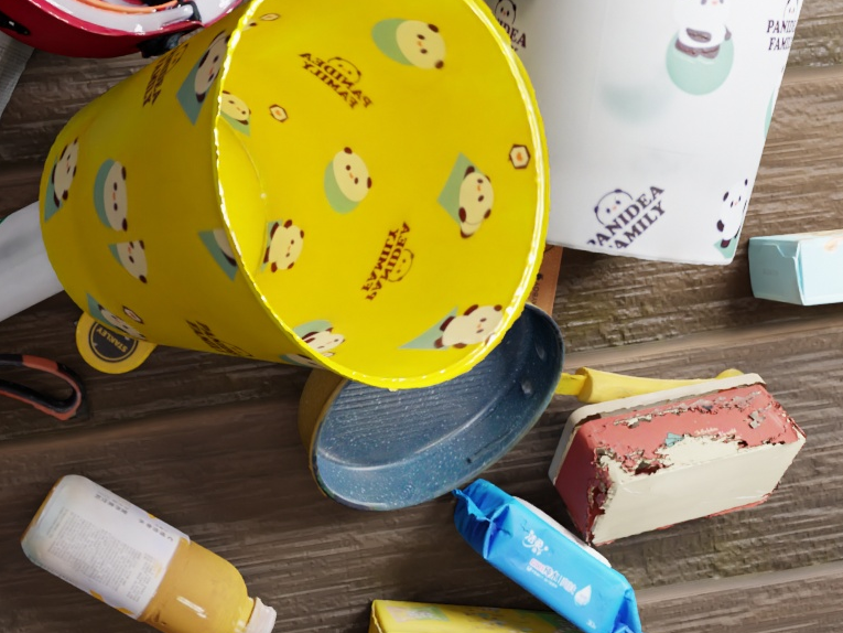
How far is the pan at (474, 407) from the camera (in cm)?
73.1
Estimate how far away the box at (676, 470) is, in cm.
73.6
